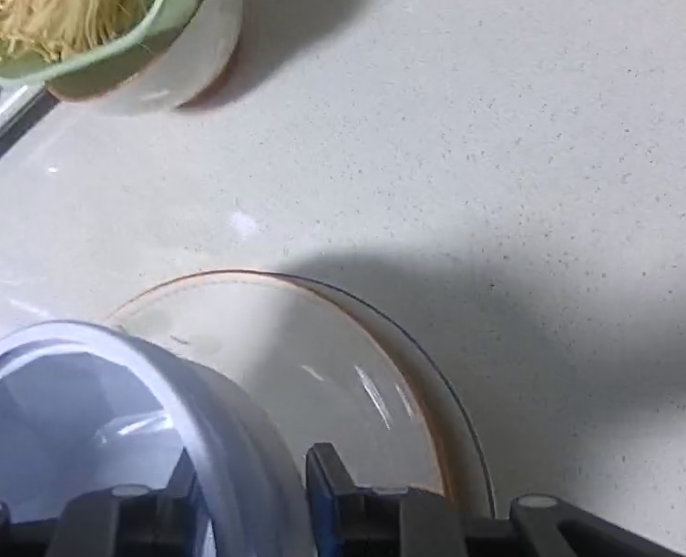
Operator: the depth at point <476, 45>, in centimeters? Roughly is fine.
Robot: 28 centimeters
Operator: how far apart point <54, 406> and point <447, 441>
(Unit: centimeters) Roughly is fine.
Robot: 11 centimeters
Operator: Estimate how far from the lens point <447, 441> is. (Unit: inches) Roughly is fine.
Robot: 8 inches
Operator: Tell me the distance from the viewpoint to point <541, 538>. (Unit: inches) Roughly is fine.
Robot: 3 inches
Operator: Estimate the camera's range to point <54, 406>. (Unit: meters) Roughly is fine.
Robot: 0.18 meters
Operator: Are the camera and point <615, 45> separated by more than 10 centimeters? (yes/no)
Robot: yes
